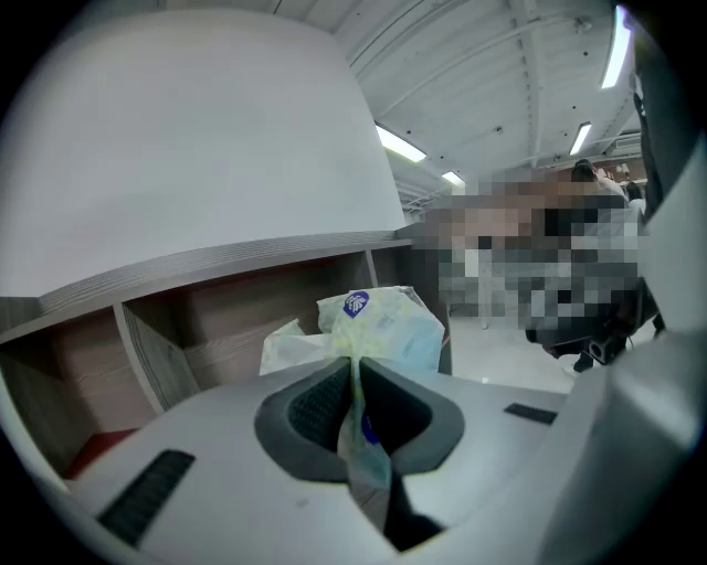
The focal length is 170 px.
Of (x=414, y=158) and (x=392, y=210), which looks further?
(x=414, y=158)

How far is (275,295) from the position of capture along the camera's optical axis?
0.287 m

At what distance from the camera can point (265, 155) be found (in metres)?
0.280

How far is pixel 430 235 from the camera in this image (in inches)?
16.02

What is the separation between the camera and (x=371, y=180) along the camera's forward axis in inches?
18.64

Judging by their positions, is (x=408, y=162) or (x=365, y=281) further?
(x=408, y=162)

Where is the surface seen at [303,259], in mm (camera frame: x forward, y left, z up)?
(190, 60, 25)

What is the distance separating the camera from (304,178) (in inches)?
13.19

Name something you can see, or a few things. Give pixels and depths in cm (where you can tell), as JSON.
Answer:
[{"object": "pack", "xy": [376, 328]}, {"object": "wrapper", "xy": [357, 415], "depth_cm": 9.9}]

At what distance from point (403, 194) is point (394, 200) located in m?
4.200

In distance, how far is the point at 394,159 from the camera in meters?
2.594

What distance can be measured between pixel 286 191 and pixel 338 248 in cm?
20.8

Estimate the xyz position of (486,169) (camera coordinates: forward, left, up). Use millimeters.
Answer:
(3055, -3329, 2811)

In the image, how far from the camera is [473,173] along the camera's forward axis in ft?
10.822

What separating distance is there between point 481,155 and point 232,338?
4536 mm

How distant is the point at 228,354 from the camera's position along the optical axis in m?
0.227

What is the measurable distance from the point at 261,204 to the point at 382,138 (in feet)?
5.887

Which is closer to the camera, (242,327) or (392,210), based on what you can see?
(242,327)
